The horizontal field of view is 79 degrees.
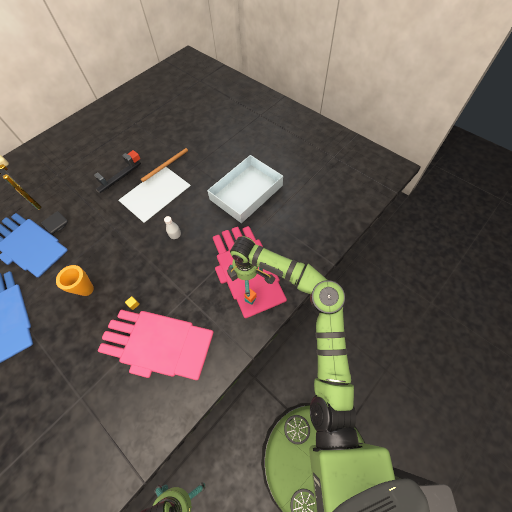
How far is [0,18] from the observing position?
153.7cm

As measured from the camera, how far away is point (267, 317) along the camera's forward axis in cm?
131.6

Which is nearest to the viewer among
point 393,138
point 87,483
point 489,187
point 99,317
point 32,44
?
point 87,483

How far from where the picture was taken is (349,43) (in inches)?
83.02

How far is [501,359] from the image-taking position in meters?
1.997

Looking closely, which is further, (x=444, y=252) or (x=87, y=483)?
(x=444, y=252)

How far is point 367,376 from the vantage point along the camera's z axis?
1980 mm

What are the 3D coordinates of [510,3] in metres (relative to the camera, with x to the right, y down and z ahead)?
(1.199, -1.189, 1.464)

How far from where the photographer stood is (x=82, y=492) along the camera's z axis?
1054 millimetres

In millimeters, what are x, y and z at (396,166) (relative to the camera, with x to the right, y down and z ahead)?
(761, -485, 1683)

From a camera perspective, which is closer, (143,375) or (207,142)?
(143,375)

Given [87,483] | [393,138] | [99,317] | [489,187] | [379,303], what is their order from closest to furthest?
[87,483], [99,317], [379,303], [393,138], [489,187]

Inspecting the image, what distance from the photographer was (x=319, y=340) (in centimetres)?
83.6

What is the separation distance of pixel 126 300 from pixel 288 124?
1.348 meters

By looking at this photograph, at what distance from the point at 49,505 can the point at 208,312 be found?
82.2 cm

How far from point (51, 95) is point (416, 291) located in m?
2.723

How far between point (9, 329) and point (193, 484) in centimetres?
127.2

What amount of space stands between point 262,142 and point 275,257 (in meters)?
1.137

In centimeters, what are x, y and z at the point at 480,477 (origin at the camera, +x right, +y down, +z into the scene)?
(123.8, 122.1, 171.4)

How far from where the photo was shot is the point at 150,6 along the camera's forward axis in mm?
2024

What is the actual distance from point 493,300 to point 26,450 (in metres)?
2.738

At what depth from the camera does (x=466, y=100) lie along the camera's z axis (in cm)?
186.2

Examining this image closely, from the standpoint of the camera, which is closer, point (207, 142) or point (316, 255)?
point (316, 255)
